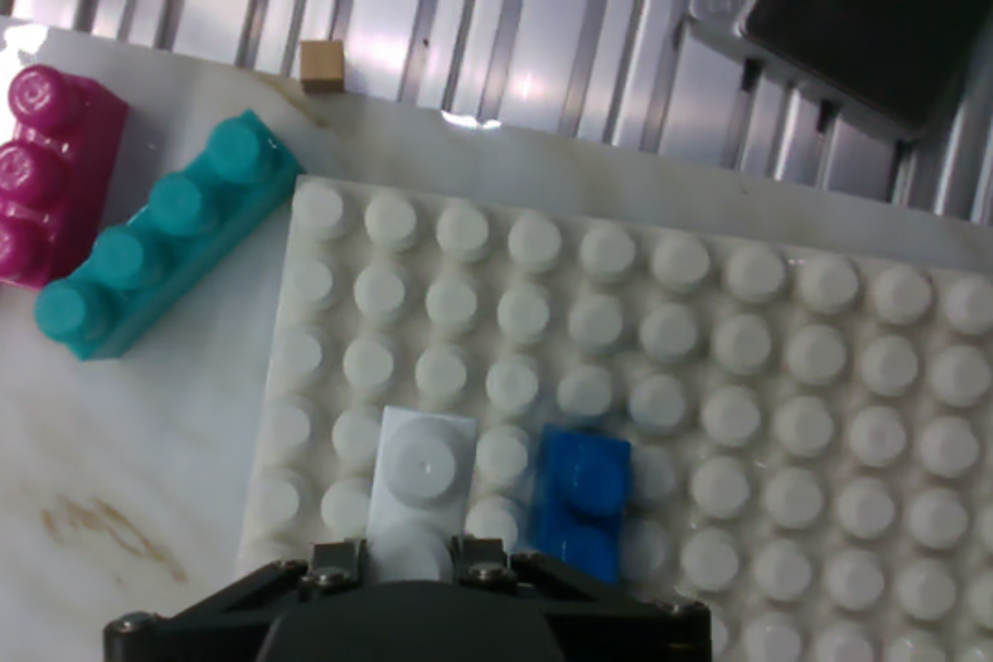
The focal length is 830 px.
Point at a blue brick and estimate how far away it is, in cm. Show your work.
Pixel: (582, 495)
Opposite edges: (534, 497), (625, 511)
Size in the image = √((625 − 534)² + (511 − 497)²) = 92 px
Actual size ≈ 3.7 cm
Distance = focal length × actual size ÷ size in the image = 830 × 3.7 ÷ 92 = 33.4 cm
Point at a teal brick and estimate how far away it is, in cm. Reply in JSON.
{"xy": [170, 232], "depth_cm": 34.7}
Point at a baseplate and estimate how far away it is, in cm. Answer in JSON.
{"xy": [786, 385], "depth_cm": 36.7}
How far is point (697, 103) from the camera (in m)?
0.404
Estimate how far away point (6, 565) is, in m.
0.396
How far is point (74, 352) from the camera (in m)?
0.359
